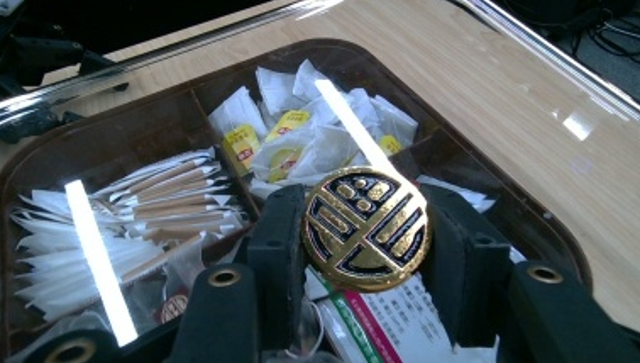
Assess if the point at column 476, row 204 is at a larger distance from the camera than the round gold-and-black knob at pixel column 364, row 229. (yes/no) Yes
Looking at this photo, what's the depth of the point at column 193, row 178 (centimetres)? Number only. 24
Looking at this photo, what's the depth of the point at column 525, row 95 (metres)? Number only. 0.33
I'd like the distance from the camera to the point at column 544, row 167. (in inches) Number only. 11
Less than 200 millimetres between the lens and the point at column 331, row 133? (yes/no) No
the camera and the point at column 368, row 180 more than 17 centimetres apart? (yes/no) No
